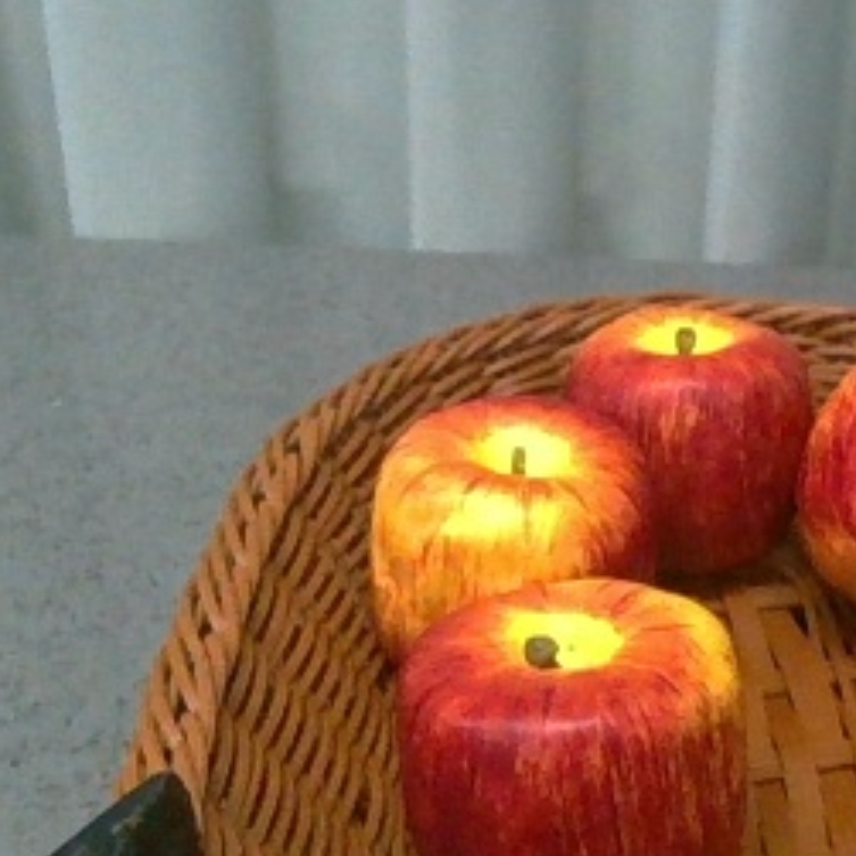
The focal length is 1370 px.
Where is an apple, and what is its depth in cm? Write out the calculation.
Position in the image: (567, 711)
Opposite edges: (405, 784), (745, 756)
Span in pixels = sqrt((745 - 405)^2 + (784 - 756)^2) = 341 px
Real span ≈ 6.2 cm
Distance = focal length * real span / span in pixels = 1370 * 6.2 / 341 = 24.9 cm
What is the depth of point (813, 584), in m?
0.379
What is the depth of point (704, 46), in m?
0.630
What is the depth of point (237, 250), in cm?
64.4
